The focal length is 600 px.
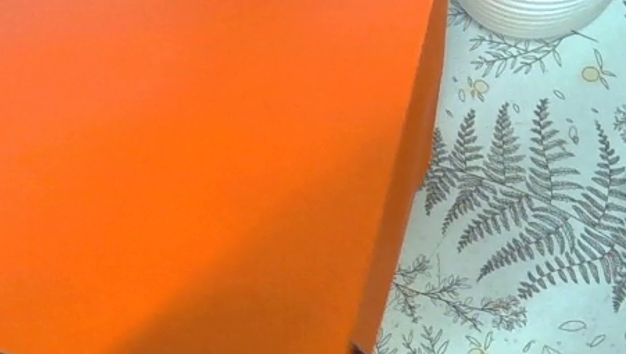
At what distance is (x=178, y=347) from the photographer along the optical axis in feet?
0.278

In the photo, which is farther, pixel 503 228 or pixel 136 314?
pixel 503 228

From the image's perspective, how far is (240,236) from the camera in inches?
4.08

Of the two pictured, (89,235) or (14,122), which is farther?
(14,122)

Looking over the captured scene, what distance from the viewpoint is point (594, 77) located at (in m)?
0.325

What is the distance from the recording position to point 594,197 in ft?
1.017

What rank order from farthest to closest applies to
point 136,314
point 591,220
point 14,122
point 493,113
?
1. point 493,113
2. point 591,220
3. point 14,122
4. point 136,314

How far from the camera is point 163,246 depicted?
10.1cm

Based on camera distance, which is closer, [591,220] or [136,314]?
[136,314]

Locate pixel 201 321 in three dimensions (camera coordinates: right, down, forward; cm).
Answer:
(-1.7, 2.2, 8.9)

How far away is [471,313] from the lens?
30.7 centimetres

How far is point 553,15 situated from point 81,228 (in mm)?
273

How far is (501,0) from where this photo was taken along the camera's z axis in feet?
1.013

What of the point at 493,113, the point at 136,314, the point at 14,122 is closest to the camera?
the point at 136,314

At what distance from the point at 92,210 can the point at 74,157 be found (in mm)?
18

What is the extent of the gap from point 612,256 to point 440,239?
8.5 cm

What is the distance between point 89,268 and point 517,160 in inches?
10.58

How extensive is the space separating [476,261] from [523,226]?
0.030m

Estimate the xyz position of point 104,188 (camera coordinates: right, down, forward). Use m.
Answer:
(-0.039, 0.002, 0.112)

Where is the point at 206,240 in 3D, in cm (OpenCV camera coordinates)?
(-1.8, 1.1, 10.2)

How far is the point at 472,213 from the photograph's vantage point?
320 mm

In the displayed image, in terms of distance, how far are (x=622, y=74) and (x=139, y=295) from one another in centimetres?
30.6

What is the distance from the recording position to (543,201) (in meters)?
0.314
